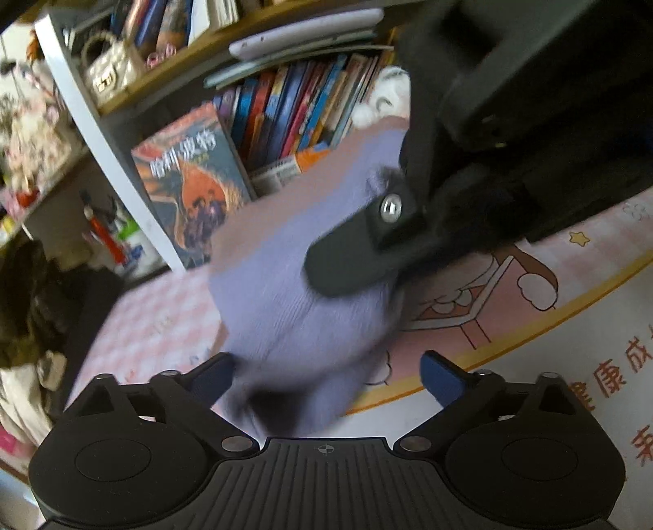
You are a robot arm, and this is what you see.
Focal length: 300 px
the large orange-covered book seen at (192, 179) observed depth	40.6 cm
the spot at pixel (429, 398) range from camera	19.3 cm
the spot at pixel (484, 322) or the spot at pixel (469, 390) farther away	The spot at pixel (484, 322)
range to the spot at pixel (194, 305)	39.5 cm
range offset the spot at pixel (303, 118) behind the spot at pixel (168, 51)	13.8 cm
